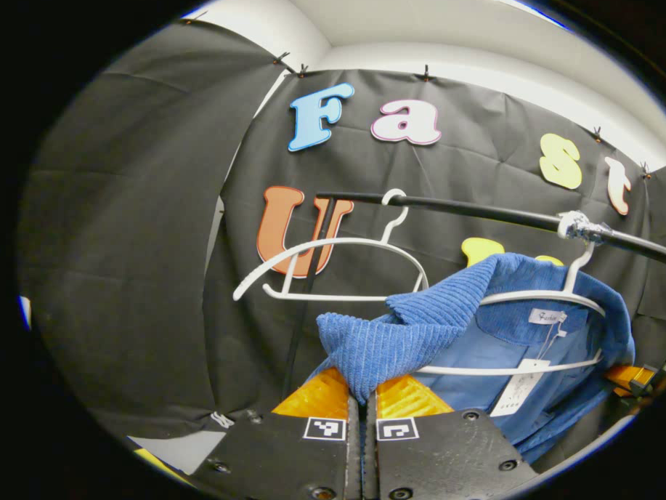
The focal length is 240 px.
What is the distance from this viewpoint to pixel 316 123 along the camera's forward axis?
70.9 centimetres

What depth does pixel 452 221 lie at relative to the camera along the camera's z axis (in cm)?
55.4

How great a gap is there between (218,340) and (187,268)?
35.6 centimetres

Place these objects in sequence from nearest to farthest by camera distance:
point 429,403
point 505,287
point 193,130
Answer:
point 429,403 → point 505,287 → point 193,130

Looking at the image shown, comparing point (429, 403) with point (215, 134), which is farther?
point (215, 134)

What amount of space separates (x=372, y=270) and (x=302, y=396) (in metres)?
0.537

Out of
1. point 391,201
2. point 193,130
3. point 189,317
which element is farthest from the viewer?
point 189,317

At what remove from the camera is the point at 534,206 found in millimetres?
475

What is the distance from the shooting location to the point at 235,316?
76.4 centimetres

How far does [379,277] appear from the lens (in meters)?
0.603

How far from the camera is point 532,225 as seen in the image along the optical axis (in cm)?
16.5

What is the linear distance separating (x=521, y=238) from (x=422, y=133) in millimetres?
466

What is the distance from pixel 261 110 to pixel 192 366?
1.188 meters

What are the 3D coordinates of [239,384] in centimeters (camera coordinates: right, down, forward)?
(-42.5, 63.4, 77.6)

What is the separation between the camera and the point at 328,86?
746 mm

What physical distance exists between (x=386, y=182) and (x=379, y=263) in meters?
0.264

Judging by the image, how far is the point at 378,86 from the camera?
2.238ft

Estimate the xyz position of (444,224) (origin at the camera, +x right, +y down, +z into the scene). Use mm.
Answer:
(292, -80, 561)

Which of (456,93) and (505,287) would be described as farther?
(456,93)

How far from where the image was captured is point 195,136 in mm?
585

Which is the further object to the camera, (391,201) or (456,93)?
(456,93)

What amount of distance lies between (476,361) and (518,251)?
53.6 centimetres

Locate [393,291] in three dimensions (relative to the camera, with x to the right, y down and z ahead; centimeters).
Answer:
(15.8, 12.6, 59.0)
